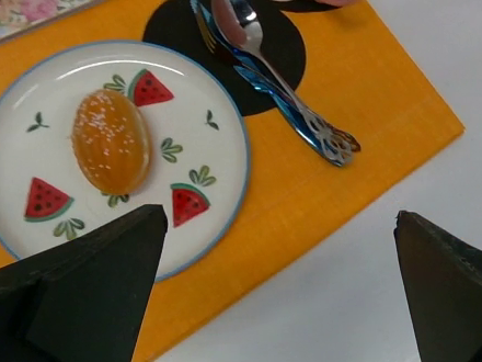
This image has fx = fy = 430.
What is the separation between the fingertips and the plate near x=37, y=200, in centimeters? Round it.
About 26cm from the plate near x=37, y=200.
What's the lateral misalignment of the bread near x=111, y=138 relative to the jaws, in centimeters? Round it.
Approximately 13cm to the left.
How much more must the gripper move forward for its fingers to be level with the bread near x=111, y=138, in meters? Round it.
That'd be 0.13m.
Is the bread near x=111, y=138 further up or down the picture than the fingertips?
In the picture, the bread near x=111, y=138 appears further up.
